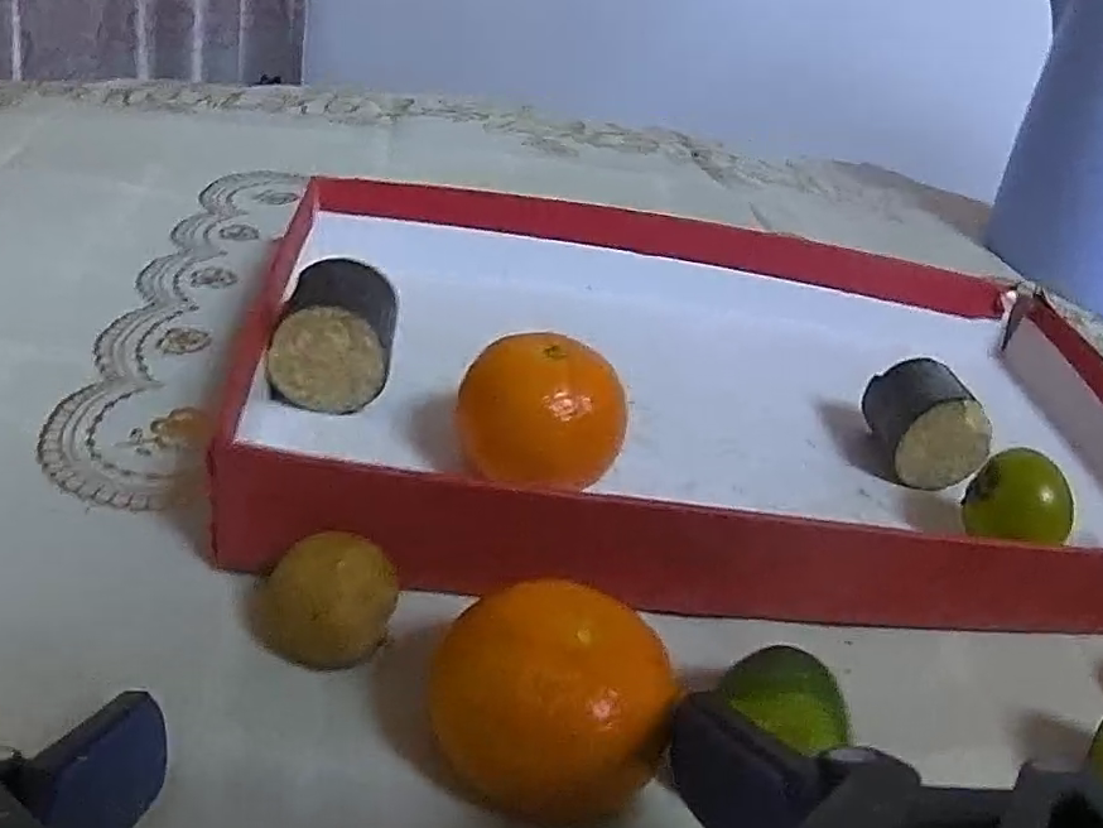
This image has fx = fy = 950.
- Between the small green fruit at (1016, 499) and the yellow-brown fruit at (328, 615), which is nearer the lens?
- the yellow-brown fruit
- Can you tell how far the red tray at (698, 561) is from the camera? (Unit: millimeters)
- 199 mm
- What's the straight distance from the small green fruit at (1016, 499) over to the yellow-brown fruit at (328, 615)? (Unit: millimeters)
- 188 mm
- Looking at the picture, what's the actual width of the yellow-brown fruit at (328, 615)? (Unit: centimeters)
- 2.9 cm
